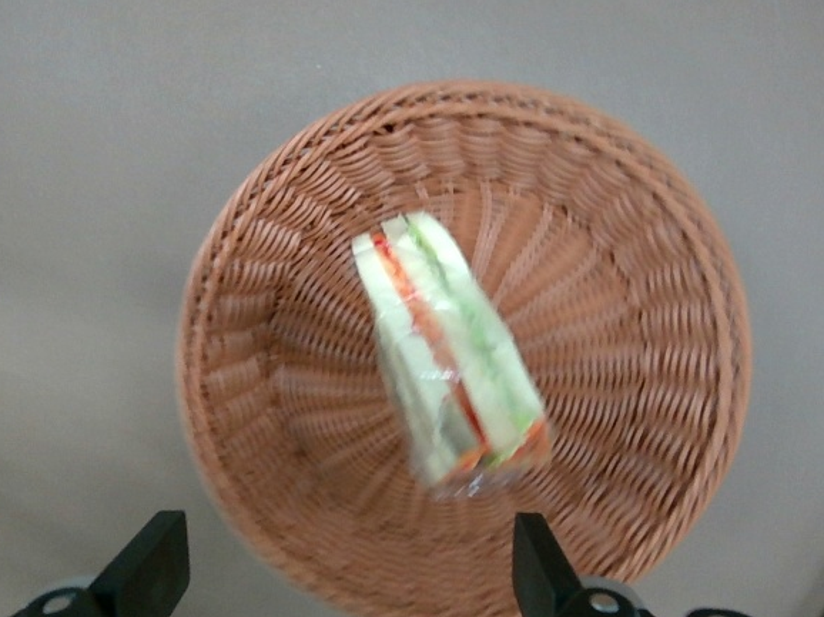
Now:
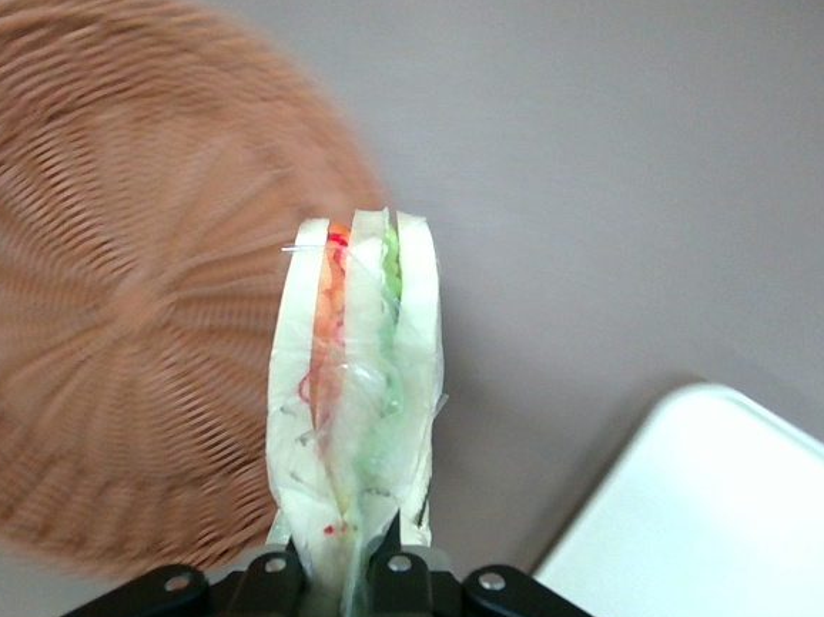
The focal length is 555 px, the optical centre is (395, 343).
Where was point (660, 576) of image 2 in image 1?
out of view
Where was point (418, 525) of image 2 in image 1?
moved
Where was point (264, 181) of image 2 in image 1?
[563, 234]
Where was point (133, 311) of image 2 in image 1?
hidden
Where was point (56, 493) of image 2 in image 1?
[397, 560]
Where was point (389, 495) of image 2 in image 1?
moved
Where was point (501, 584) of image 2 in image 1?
on the gripper
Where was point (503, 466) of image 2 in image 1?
[819, 467]
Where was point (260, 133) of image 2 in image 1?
[566, 190]
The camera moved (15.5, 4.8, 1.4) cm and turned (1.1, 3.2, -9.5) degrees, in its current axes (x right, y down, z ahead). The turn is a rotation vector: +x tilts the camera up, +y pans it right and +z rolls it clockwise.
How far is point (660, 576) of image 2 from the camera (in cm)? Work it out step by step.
Same point in image 1: out of view, so can't triangulate
Depth ≈ 32.9 cm
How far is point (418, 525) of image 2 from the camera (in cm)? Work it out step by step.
Same point in image 1: it moved, so can't triangulate
Depth ≈ 12.8 cm
